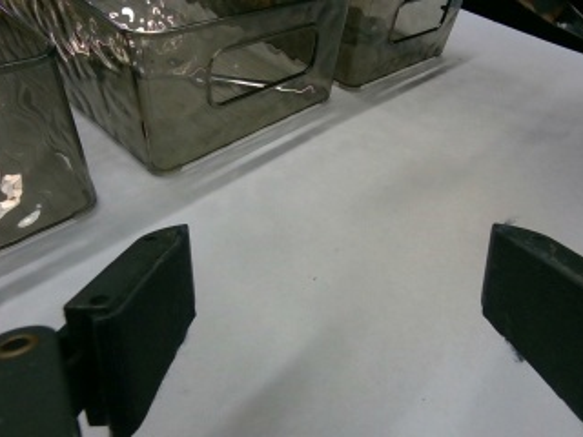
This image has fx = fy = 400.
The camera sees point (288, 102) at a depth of 26.0 centimetres.
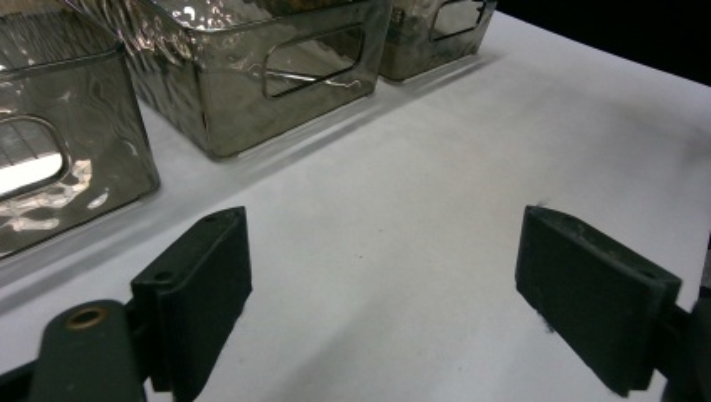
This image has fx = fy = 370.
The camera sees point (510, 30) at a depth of 46.6 centimetres.
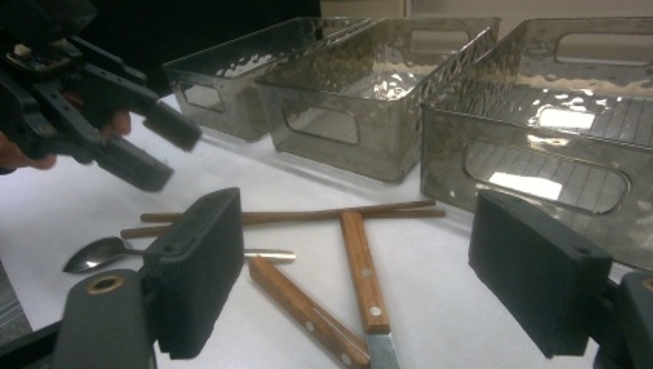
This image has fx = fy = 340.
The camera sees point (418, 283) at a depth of 20.4 centimetres.
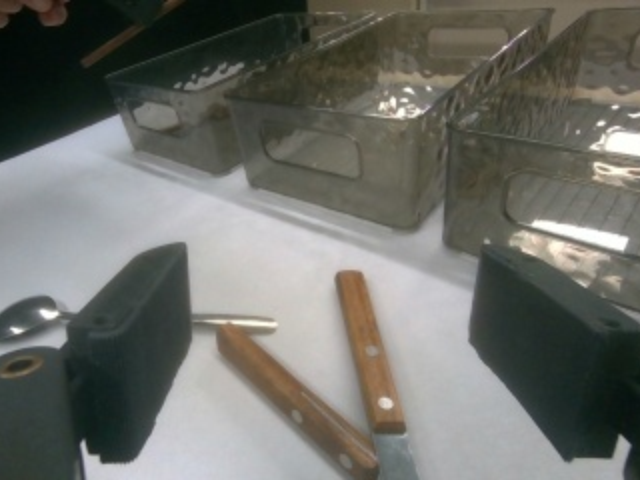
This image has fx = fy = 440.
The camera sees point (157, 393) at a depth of 7.6 centimetres.
